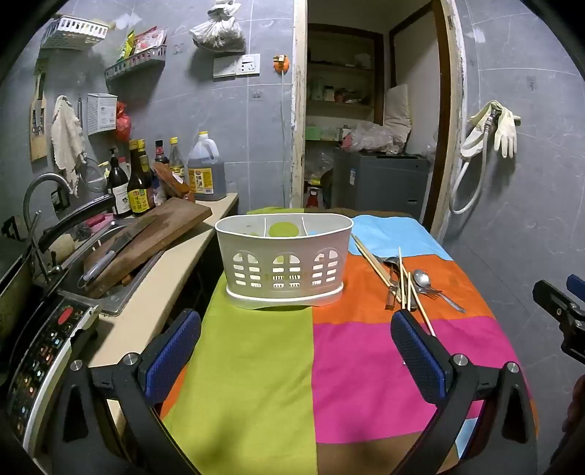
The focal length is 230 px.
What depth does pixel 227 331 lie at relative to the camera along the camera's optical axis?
0.286 meters

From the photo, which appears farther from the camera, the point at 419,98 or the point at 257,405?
the point at 419,98

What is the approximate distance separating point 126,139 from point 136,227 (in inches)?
18.24

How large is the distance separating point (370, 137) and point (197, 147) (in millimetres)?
1004

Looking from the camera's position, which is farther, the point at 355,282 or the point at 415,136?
the point at 415,136

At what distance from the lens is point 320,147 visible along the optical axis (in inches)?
74.18

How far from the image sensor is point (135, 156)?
1.836 ft

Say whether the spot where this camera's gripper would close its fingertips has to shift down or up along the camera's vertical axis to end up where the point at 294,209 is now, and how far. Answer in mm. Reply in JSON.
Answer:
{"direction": "up", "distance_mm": 141}

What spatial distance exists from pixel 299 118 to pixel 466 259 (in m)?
0.980

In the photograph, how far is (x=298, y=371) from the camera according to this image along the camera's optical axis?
0.764 feet

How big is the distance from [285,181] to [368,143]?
714 millimetres

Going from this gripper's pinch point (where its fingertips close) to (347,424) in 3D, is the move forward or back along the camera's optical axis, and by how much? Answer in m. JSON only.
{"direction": "forward", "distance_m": 0.041}

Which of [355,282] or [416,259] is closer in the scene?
[355,282]

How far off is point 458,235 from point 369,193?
0.554 metres

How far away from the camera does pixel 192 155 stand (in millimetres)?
687

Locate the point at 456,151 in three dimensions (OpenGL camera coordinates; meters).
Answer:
(0.726, 0.427, -0.740)

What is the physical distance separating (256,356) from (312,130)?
1.874 m

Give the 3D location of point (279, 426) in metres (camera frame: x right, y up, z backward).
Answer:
(-0.014, -0.180, -0.171)

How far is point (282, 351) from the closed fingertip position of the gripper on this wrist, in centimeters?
16.0

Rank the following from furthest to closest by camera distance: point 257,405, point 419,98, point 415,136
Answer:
point 415,136
point 419,98
point 257,405

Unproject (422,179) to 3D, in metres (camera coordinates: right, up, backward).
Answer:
(0.802, 0.420, -1.195)

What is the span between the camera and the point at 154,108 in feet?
2.074

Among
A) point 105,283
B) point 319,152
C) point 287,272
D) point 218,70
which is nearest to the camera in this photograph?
point 287,272

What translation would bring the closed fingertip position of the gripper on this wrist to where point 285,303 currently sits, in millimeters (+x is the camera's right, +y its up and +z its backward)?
(-12, -49, -192)

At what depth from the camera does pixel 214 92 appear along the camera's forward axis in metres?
0.635

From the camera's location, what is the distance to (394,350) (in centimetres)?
25.2

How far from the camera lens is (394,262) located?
41.8 centimetres
